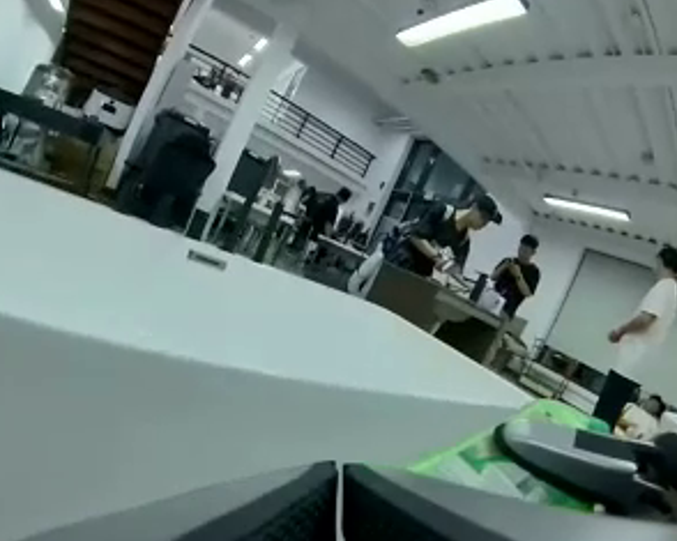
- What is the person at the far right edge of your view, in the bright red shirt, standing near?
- The person standing at the far right is wearing a white shirt, not a red one, and is near a large pale panel on the wall.
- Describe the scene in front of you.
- The view is tilted and shows a large white-walled indoor space with several people around work tables, long ceiling lights and an upper level with a dark railing. A broad white surface fills much of the foreground. Near the lower right there is a bright green item with a grey and black object by it, and dark gripper jaws show at the bottom edge.
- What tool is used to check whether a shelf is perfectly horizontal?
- A spirit level.
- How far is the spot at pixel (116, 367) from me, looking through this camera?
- 9.8 in
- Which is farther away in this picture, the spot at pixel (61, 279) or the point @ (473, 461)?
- the spot at pixel (61, 279)
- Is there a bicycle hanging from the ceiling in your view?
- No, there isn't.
